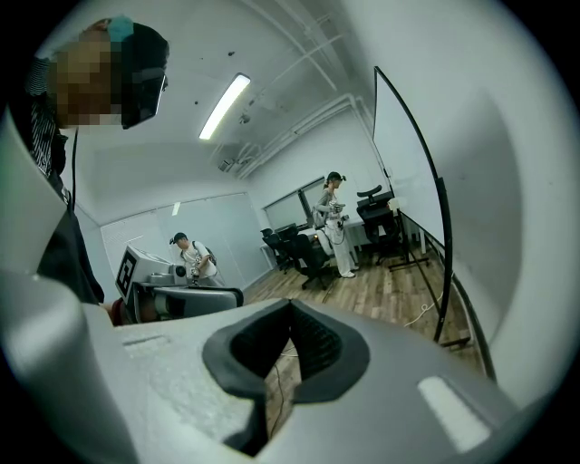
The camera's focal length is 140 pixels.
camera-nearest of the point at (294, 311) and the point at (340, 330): the point at (340, 330)
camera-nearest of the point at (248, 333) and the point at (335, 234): the point at (248, 333)
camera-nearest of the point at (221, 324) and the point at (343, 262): the point at (221, 324)
